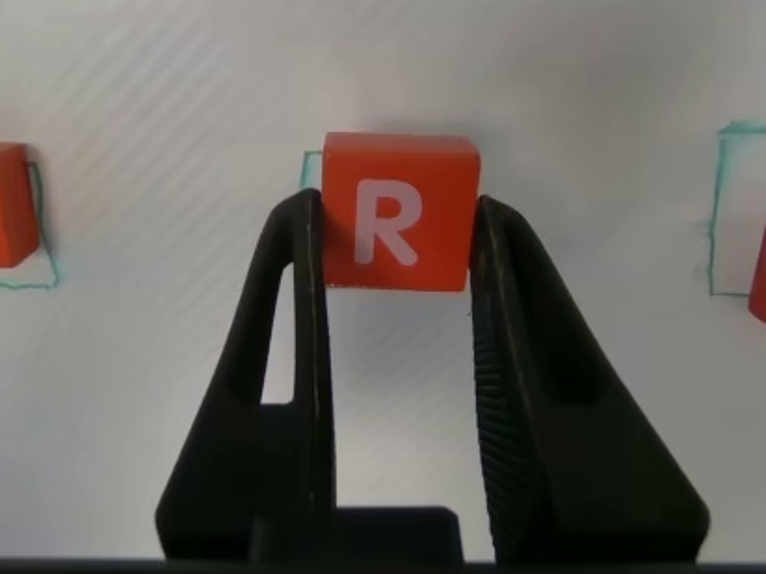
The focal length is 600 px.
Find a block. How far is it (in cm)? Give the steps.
Pixel: (398, 177)
Opposite edges: (324, 209), (473, 215)
Span in the image = √((473 − 324)² + (215 − 209)²) = 149 px
Real span ≈ 2.9 cm
Distance = focal length × real span / span in the image = 600 × 2.9 / 149 = 11.7 cm
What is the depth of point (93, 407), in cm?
18.2
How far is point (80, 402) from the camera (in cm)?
18.2
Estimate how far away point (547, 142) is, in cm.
15.2
